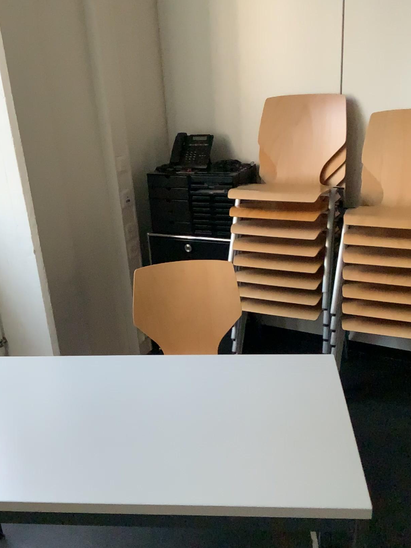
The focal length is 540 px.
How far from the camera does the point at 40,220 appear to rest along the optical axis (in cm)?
238

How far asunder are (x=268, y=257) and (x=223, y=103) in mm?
935

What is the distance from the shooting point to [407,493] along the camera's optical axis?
199 centimetres

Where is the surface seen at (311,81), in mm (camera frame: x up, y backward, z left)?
(942, -2632, -519)

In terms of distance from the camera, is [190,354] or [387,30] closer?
[190,354]

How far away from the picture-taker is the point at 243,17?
2701 millimetres

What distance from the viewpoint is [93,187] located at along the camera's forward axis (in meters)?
2.72

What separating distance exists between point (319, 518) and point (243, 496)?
152 mm

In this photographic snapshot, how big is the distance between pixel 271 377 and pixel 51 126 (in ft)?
5.14

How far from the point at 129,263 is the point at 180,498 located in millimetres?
2020

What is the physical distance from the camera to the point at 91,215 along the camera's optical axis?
2.74 meters

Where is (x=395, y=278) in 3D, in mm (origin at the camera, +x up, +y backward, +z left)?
(-18, -2214, -787)

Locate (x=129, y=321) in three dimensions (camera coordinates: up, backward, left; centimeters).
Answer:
(-28, -316, 45)

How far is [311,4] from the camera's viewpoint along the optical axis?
2530mm

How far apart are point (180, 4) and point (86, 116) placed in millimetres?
830

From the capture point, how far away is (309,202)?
235cm

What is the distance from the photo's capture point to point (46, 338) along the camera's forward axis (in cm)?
256

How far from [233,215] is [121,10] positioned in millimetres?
1161

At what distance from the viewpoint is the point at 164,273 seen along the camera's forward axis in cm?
216

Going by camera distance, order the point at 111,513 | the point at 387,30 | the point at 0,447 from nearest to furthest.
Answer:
the point at 111,513, the point at 0,447, the point at 387,30

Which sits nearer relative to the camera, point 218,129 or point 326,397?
point 326,397

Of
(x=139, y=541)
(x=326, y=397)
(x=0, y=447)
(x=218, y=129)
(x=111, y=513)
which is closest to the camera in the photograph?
(x=111, y=513)
